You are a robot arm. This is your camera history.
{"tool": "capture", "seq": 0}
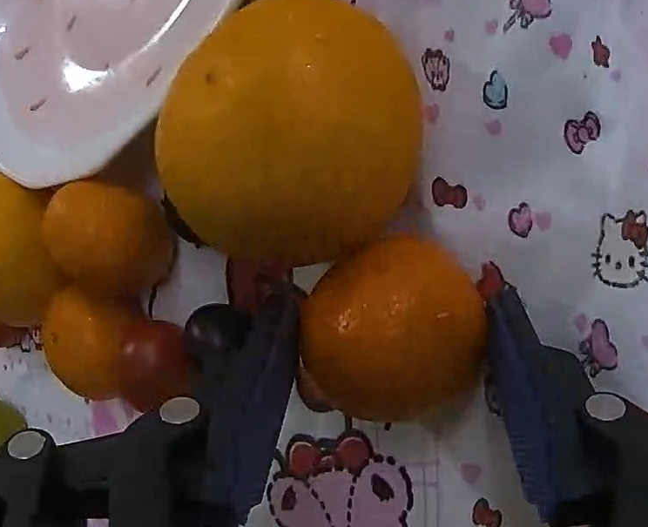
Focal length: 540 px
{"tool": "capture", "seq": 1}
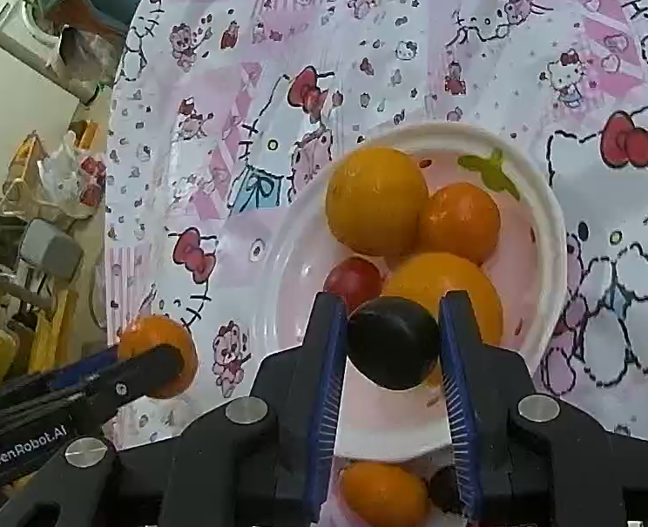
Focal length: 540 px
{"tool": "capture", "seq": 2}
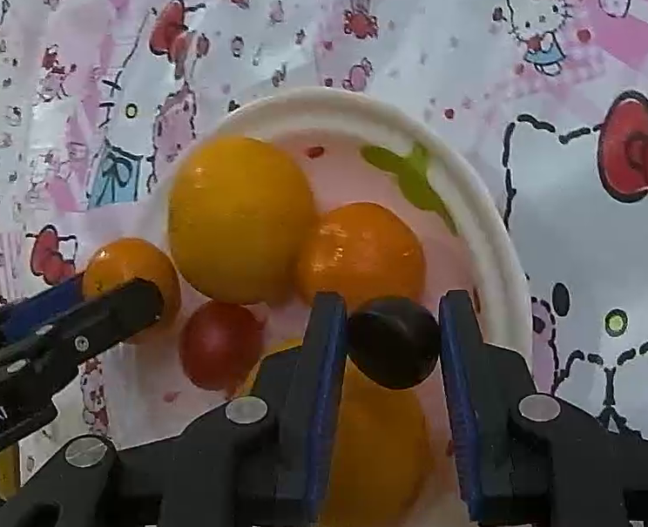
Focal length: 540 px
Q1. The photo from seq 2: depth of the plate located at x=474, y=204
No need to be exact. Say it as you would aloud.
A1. sixteen centimetres

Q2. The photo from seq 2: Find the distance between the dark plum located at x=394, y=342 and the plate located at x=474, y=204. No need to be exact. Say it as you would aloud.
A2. six centimetres

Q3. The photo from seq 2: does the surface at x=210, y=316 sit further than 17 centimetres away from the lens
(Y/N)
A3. Y

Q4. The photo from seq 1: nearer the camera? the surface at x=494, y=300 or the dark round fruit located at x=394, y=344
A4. the dark round fruit located at x=394, y=344

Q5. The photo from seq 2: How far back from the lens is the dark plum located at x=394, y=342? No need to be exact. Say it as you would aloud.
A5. twelve centimetres

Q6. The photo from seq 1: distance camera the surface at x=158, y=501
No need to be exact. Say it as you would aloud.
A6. seven centimetres

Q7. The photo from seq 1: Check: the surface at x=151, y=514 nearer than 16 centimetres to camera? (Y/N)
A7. Y

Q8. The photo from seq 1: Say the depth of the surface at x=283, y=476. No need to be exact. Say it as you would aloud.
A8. seven centimetres

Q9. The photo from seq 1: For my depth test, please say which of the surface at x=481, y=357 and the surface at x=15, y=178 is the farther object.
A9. the surface at x=15, y=178

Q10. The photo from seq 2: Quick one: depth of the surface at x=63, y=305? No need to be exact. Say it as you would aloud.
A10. twenty-two centimetres

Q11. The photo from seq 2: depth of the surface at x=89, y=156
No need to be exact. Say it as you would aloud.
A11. thirty-one centimetres

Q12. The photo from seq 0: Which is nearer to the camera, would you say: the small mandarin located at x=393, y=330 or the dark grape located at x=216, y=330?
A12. the small mandarin

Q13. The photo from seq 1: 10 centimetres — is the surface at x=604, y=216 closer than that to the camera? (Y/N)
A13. N

